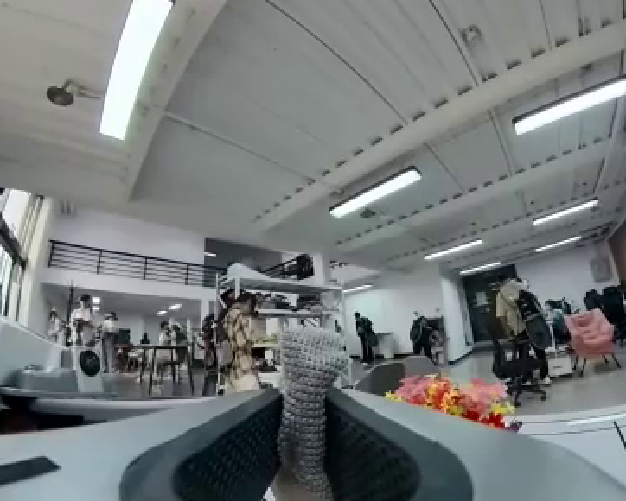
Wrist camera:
Between the spot at pixel (521,120) and the flowers at (455,398), the one more in the foreground is the flowers at (455,398).
The image puts the spot at pixel (215,223) at a depth of 4.0 m.
From the flowers at (455,398) to the spot at pixel (521,120) it is 2.6 m.
Comparing how far the spot at pixel (239,368) and the spot at pixel (237,199) are from the camera, the nearer is the spot at pixel (239,368).
The camera sees the spot at pixel (199,109) at a depth of 2.0 m.
The straight-line distance between the spot at pixel (370,69) and the spot at pixel (239,368) is 2.7 m.
